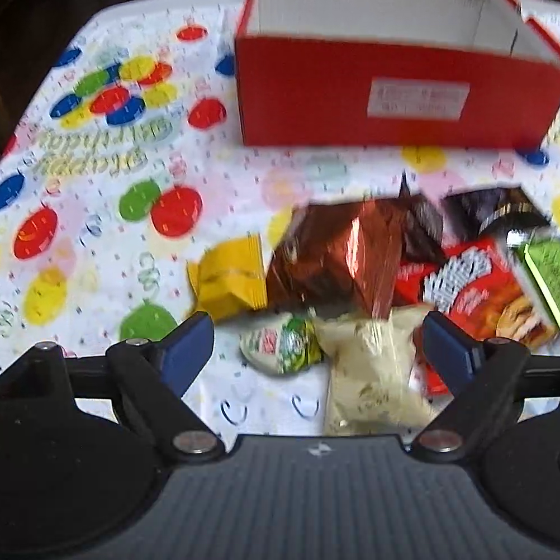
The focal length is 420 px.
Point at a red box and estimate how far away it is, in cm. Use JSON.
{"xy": [401, 97], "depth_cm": 31.4}
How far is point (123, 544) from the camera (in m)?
0.036
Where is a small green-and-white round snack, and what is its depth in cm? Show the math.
Position in the image: (281, 343)
Edge pixels: (271, 321), (288, 374)
Apparent size = sqrt((288 - 271)^2 + (374 - 321)^2) = 56 px
Physical size: about 3.3 cm
Distance from the camera = focal length * physical size / apparent size = 420 * 3.3 / 56 = 24.8 cm
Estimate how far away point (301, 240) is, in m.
0.240
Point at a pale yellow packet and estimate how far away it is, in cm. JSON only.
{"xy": [371, 368], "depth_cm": 19.6}
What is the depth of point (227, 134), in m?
0.362
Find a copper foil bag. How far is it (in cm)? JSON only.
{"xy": [340, 263], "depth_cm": 22.0}
